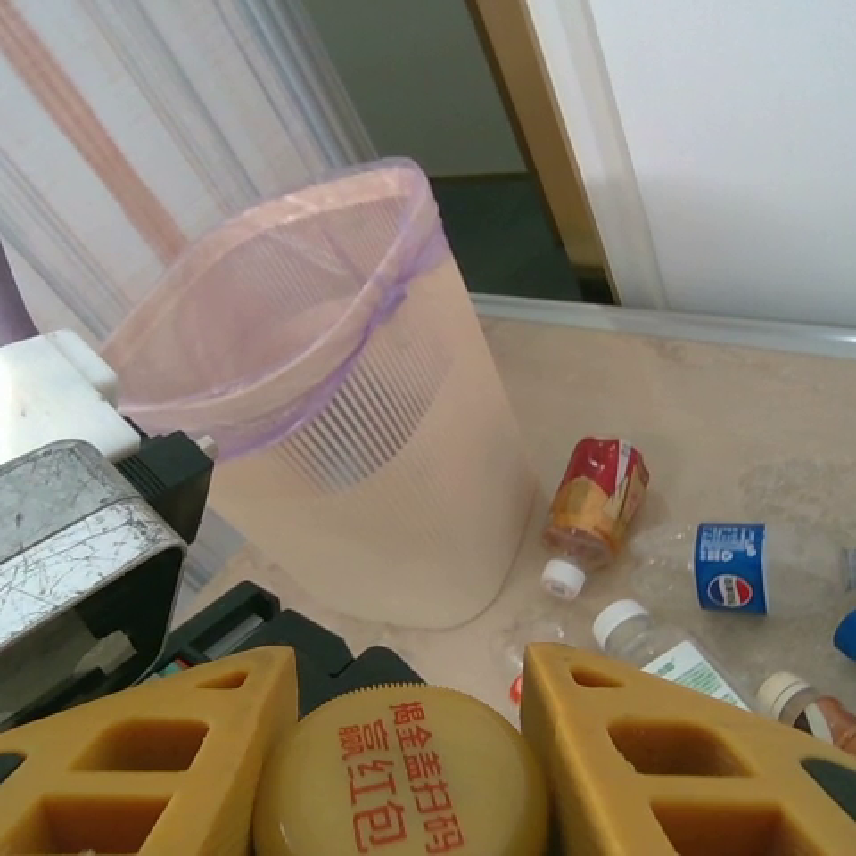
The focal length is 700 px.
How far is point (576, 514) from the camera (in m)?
0.539
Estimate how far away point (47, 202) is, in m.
0.640
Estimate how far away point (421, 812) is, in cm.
6.7
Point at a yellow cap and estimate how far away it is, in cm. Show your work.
Pixel: (396, 812)
Edge pixels: (266, 770), (537, 770)
Size in pixels = 537 − 266 = 271 px
True size ≈ 2.8 cm
Distance = focal length × true size ÷ size in pixels = 700 × 2.8 ÷ 271 = 7.2 cm
